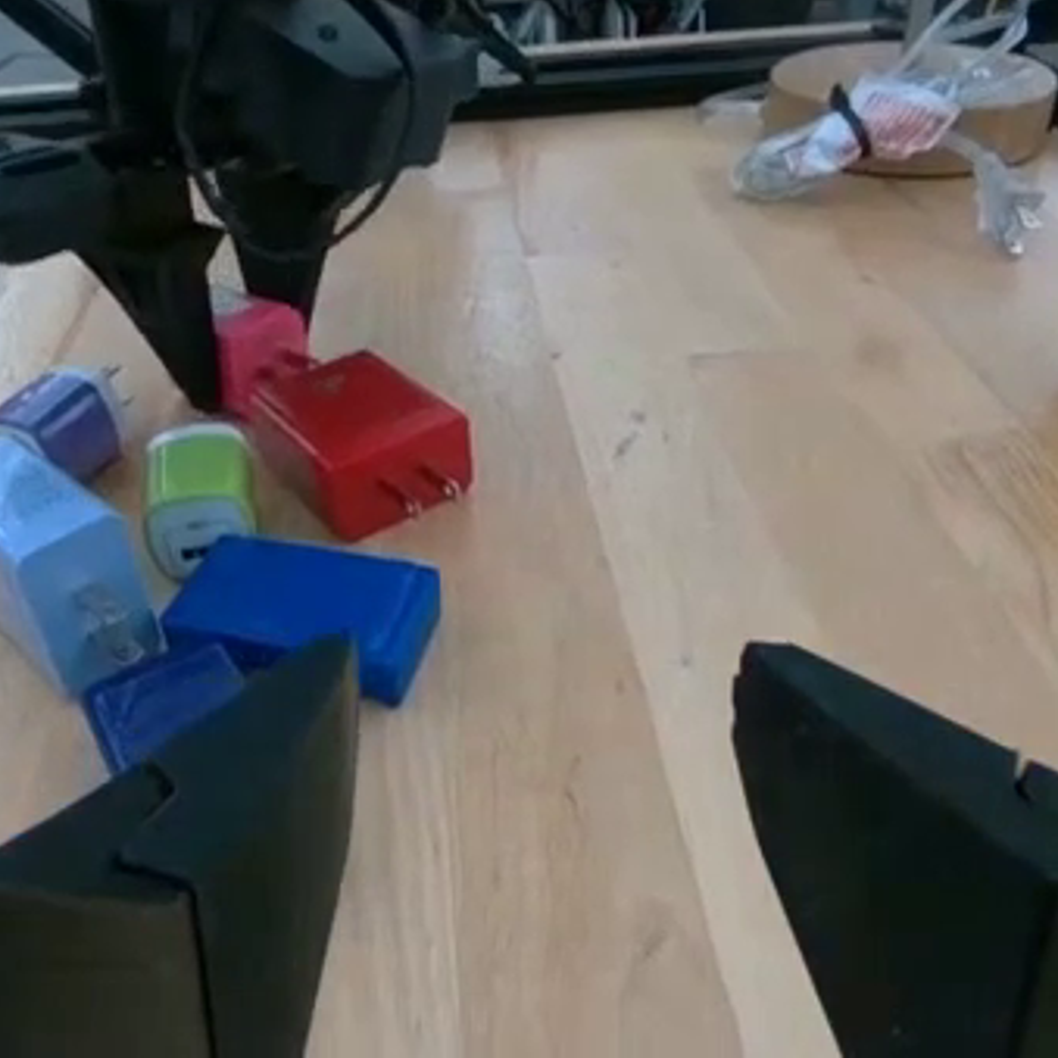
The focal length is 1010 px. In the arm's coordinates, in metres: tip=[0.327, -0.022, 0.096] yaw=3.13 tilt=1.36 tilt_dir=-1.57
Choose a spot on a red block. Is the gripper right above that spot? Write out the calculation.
Red block: pixel (360, 435)
Spot straight below the gripper: below the picture
Error right in the picture ~ -0.039 m
Error up in the picture ~ 0.172 m
Picture right, in the arm's axes = (cos(yaw), sin(yaw)) = (cos(3.13), sin(3.13)) = (-1.000, 0.012)
Picture up, in the arm's axes = (-sin(yaw), cos(yaw)) = (-0.012, -1.000)
Move = error right * picture right + error up * picture up = -0.039 * (-1.000, 0.012) + 0.172 * (-0.012, -1.000) = (0.037, -0.172) m
New position = tip + move = (0.327, -0.022) + (0.037, -0.172) = (0.364, -0.194) m
Distance to move = sqrt(0.037**2 + (-0.172)**2) = 0.176 m
Lined up (within 0.02 m)? 0.176 >= 0.02, so no
